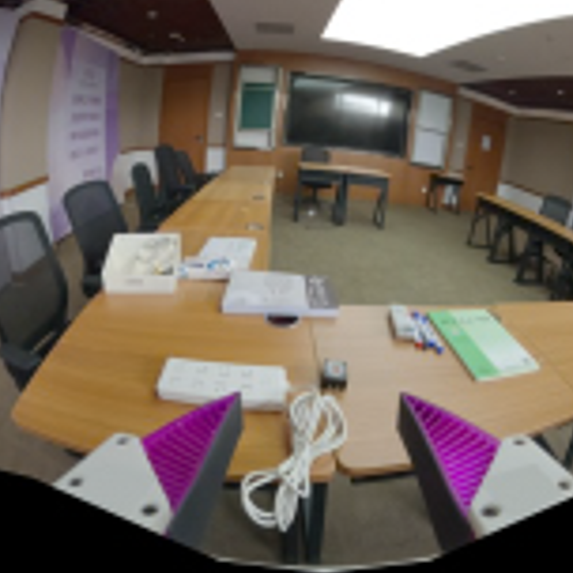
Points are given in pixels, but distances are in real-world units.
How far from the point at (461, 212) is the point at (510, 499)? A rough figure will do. 7.1 m.
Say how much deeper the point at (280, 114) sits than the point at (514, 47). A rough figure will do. 3.0 m.
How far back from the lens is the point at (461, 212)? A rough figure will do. 6.0 m.
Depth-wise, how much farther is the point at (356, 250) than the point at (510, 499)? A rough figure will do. 3.3 m.
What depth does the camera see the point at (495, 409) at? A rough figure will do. 0.5 m.
